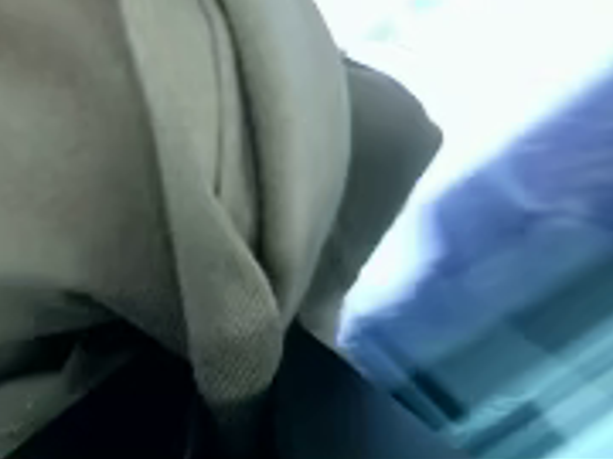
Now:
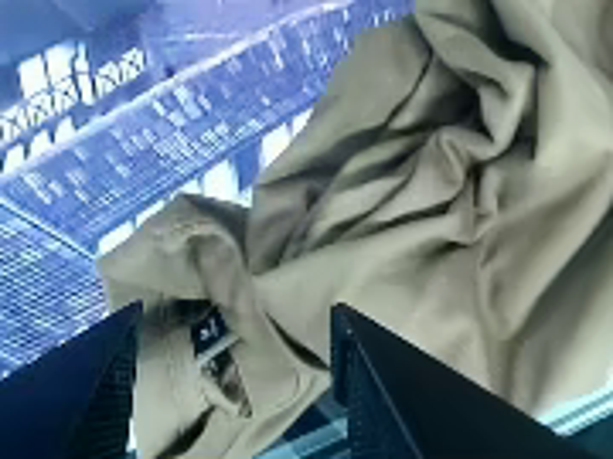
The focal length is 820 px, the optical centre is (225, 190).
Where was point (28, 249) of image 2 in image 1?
out of view
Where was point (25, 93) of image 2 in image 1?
out of view
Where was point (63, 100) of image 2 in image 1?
out of view
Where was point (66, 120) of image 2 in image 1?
out of view
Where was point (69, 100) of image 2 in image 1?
out of view
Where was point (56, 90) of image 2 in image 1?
out of view
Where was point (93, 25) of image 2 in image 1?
out of view
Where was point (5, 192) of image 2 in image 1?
out of view
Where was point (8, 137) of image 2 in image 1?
out of view
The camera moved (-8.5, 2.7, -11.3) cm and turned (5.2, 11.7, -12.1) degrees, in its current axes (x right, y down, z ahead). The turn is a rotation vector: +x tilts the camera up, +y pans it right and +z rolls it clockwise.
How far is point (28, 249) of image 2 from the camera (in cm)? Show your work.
Match in image 1: out of view, so can't triangulate
Depth ≈ 30.4 cm
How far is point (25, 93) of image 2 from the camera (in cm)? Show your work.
Match in image 1: out of view, so can't triangulate
Depth ≈ 28.1 cm
